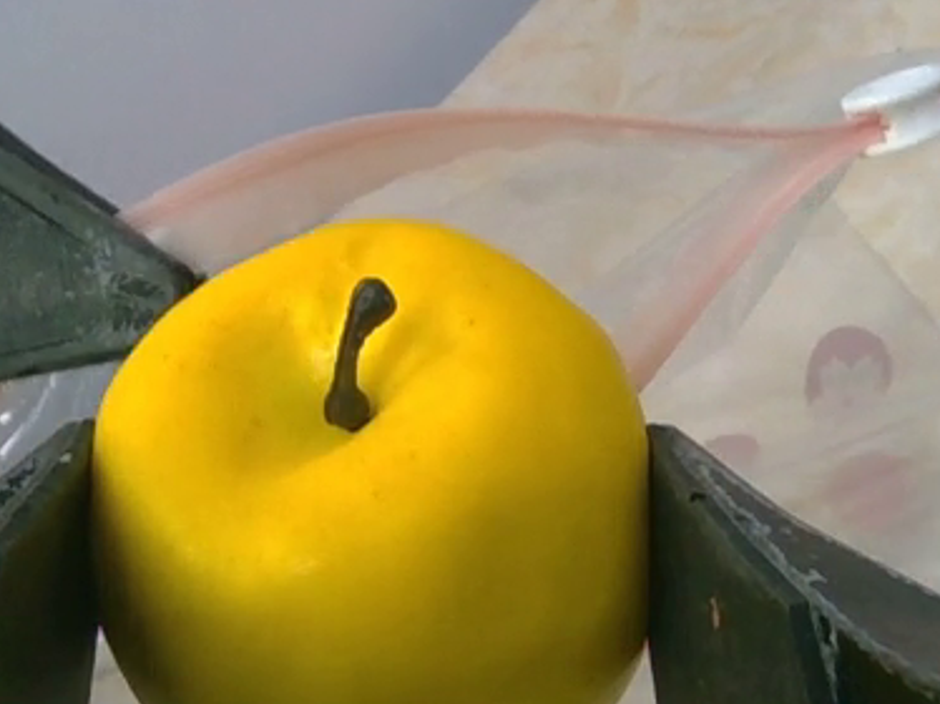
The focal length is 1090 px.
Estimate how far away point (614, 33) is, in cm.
70.3
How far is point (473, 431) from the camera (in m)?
0.12
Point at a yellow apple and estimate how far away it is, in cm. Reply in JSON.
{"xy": [373, 514], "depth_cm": 11.3}
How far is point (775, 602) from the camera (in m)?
0.10
